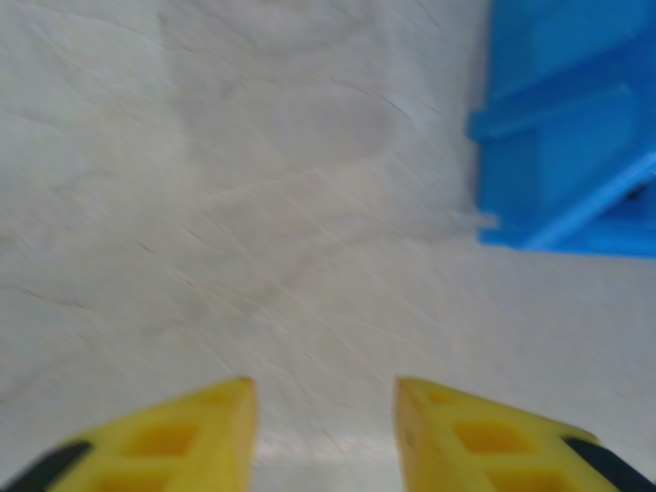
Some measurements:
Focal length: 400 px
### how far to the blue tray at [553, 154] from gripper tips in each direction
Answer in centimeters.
right: 9.5; up: 3.5; forward: 9.7

